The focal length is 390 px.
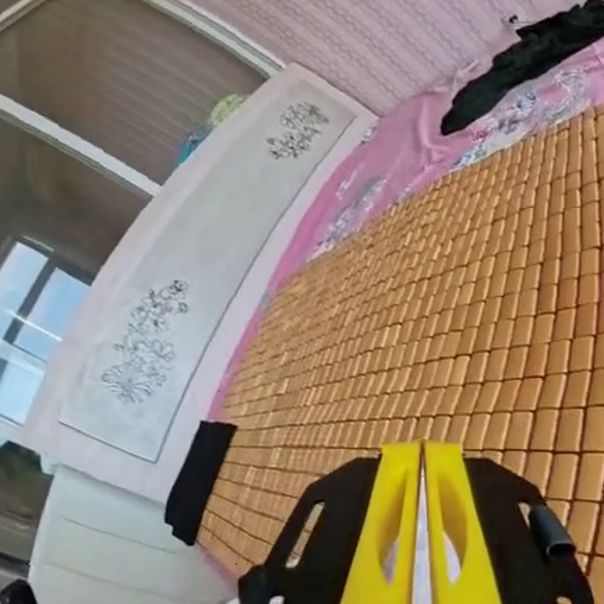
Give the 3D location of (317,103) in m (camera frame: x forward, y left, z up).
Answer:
(2.104, -0.026, 1.082)

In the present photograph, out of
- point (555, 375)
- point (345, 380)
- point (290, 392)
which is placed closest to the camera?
point (555, 375)

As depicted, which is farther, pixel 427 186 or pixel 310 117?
pixel 310 117

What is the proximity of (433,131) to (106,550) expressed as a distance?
190.7 cm

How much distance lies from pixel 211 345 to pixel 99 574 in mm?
1002

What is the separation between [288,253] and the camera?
1.725m

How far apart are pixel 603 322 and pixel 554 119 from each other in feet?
1.936

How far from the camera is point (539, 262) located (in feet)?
1.579

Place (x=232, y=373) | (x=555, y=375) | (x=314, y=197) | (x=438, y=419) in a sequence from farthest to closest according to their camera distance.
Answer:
(x=314, y=197) → (x=232, y=373) → (x=438, y=419) → (x=555, y=375)

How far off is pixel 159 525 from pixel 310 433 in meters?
1.060

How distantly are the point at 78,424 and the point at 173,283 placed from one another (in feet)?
2.042

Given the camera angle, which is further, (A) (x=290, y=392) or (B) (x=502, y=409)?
(A) (x=290, y=392)

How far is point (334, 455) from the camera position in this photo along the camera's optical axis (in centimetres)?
60.0

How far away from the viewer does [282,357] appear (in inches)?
43.44

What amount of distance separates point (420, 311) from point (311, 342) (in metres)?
0.384

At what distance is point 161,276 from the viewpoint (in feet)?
5.134

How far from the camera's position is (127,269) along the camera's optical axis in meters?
1.528

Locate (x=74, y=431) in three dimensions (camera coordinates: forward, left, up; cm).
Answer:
(127.5, 83.7, -38.1)

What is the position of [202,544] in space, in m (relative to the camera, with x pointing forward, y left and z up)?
(0.892, 0.296, -0.598)

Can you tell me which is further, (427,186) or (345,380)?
(427,186)

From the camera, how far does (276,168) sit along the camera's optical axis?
1.899 m

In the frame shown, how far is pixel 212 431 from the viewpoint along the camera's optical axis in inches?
45.49

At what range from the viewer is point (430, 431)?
450 millimetres
